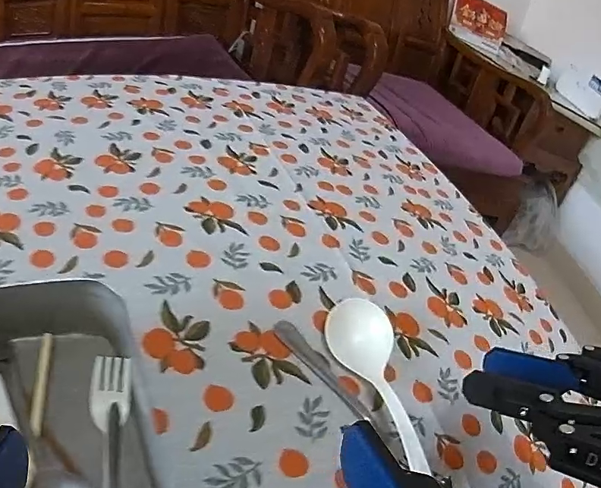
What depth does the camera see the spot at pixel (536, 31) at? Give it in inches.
70.4 inches.

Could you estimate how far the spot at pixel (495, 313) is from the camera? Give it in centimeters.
I'd say 48.7 centimeters.

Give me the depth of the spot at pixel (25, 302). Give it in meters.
About 0.256 meters from the camera.

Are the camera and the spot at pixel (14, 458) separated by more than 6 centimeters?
Yes

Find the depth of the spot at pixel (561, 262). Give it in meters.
About 1.773 meters from the camera.

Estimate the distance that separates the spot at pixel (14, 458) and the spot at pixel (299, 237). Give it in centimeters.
Approximately 38.4 centimeters.

